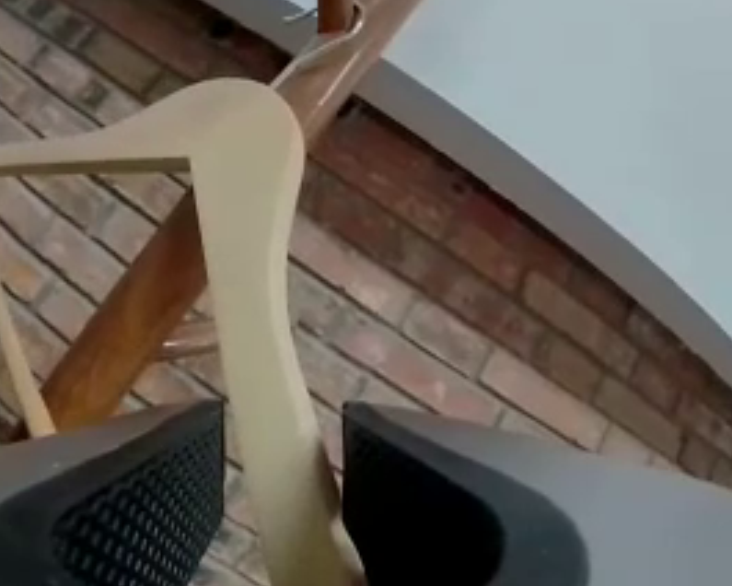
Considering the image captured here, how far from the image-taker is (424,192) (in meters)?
0.511

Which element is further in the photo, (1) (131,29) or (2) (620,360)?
(2) (620,360)

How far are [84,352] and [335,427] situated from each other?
0.377 m

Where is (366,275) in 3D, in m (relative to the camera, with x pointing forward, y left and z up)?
(0.499, 0.000, 0.021)

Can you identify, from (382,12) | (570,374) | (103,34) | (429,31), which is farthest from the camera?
(570,374)

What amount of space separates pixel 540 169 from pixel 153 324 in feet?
1.203

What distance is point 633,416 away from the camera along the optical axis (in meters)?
0.598

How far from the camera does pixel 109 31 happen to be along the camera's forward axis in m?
0.413

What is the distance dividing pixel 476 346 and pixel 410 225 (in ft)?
0.566

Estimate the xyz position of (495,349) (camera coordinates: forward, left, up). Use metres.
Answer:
(0.539, -0.163, -0.074)

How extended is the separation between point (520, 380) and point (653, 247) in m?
0.228

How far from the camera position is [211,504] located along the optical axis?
0.108 m

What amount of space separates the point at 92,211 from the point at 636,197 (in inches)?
24.25

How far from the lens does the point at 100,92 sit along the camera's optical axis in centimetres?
41.8

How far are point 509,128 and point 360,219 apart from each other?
7.92 inches

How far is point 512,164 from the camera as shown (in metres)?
0.404

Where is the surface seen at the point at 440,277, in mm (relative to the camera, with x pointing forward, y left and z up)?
(519, -91, 17)

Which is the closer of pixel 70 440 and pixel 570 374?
pixel 70 440

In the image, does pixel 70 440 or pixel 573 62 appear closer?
pixel 70 440

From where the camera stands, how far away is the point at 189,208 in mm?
156

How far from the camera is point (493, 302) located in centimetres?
53.5

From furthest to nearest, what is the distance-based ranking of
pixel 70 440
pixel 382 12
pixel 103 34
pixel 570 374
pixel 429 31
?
pixel 570 374, pixel 103 34, pixel 429 31, pixel 382 12, pixel 70 440

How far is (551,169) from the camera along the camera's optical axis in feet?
1.267
